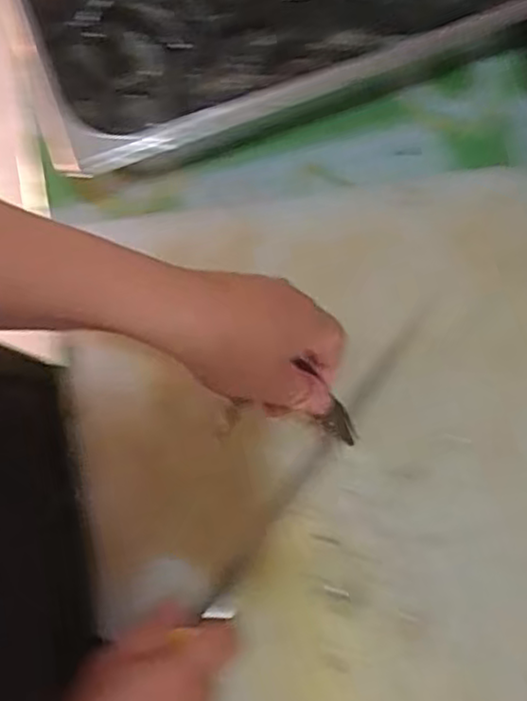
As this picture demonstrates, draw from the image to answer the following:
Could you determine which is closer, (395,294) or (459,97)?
(395,294)

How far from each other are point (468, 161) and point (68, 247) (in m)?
0.383

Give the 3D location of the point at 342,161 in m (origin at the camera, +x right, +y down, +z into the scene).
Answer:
(0.068, -0.164, 0.586)

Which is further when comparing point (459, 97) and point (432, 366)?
point (459, 97)

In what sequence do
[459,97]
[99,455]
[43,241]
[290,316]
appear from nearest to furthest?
[43,241]
[290,316]
[99,455]
[459,97]

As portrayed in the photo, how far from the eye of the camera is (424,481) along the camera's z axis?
532mm

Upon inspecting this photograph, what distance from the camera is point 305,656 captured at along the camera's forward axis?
0.508 meters

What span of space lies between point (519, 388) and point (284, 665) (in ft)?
0.816

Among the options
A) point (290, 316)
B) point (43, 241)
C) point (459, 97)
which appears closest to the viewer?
point (43, 241)

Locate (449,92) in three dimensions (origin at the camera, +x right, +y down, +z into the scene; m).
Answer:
(0.164, -0.228, 0.597)

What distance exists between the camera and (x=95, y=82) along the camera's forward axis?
51.8cm

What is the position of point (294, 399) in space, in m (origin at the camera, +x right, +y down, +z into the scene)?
(0.016, 0.025, 0.411)

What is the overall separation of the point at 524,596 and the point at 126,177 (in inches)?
16.67

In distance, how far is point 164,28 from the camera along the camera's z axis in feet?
1.741

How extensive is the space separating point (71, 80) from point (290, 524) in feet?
1.226

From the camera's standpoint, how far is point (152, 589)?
507 millimetres

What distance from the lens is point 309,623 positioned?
514 mm

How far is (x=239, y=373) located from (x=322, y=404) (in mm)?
78

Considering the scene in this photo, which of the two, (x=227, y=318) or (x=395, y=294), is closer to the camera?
(x=227, y=318)

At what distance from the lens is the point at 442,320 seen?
53.4 cm

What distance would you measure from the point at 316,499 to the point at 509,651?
0.151 meters

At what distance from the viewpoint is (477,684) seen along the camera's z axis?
0.516m

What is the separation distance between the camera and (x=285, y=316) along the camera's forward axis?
14.95 inches
